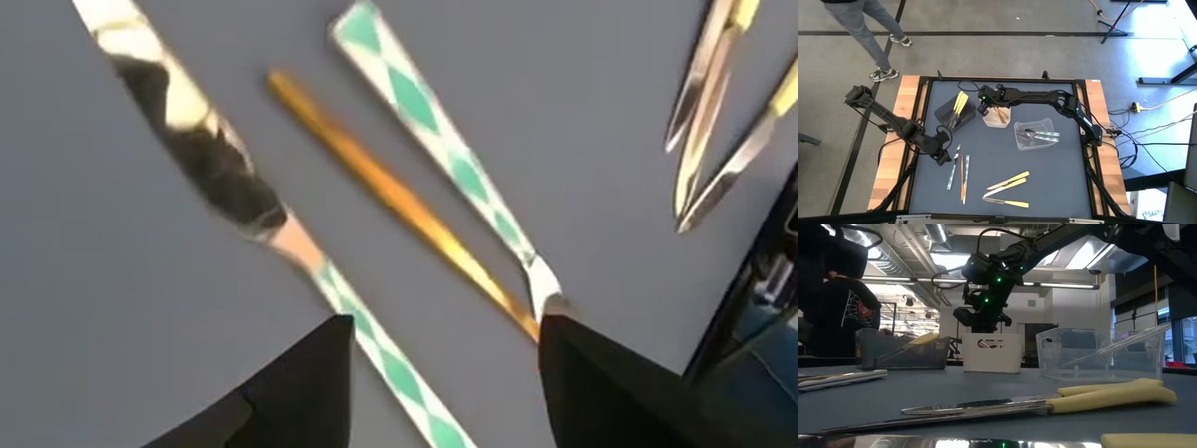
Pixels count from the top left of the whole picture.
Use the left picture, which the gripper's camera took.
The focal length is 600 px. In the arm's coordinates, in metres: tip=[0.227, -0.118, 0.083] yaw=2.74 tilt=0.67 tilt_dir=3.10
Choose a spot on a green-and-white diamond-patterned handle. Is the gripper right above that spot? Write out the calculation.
Green-and-white diamond-patterned handle: pixel (397, 373)
Going straight down, the gripper lands at: (247, 266)
Gap right in the picture: about 0.053 m
Gap up in the picture: about -0.045 m
Picture right, in the arm's axes = (cos(yaw), sin(yaw)) = (cos(2.74), sin(2.74)) = (-0.920, 0.391)
Picture up, in the arm's axes = (-sin(yaw), cos(yaw)) = (-0.391, -0.920)
Move = gap right * picture right + gap up * picture up = 0.053 * (-0.920, 0.391) + (-0.045) * (-0.391, -0.920) = (-0.031, 0.062) m
New position = tip + move = (0.227, -0.118) + (-0.031, 0.062) = (0.196, -0.056) m
Distance to move = sqrt((-0.031)^2 + 0.062^2) = 0.069 m
Lined up (within 0.02 m)? 0.069 >= 0.02, so no
